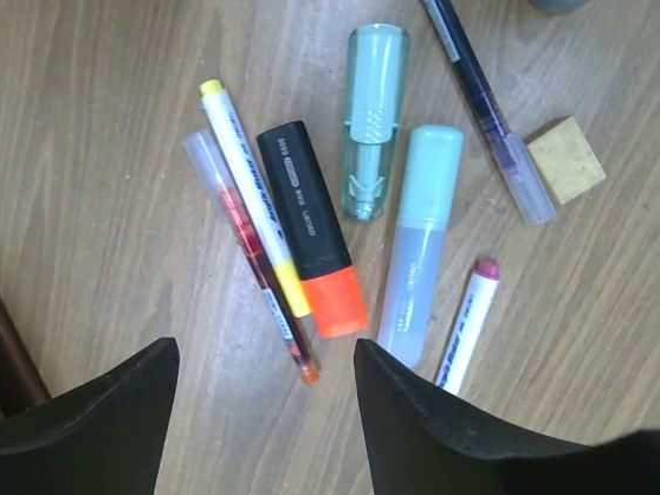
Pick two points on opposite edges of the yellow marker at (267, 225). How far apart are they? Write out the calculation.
True size ≈ 12.2 cm
Endpoints: (208, 82), (304, 315)
Apparent size = √((304 - 208)² + (315 - 82)²) = 252 px
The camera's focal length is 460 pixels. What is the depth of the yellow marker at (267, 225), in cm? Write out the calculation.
Depth = focal length · true size / apparent size = 460 · 12.2 / 252 = 22.3 cm
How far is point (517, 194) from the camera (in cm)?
21.4
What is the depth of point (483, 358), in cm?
24.7
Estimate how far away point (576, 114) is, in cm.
20.9
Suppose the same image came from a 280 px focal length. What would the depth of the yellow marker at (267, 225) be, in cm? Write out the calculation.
Depth = focal length · true size / apparent size = 280 · 12.2 / 252 = 13.6 cm
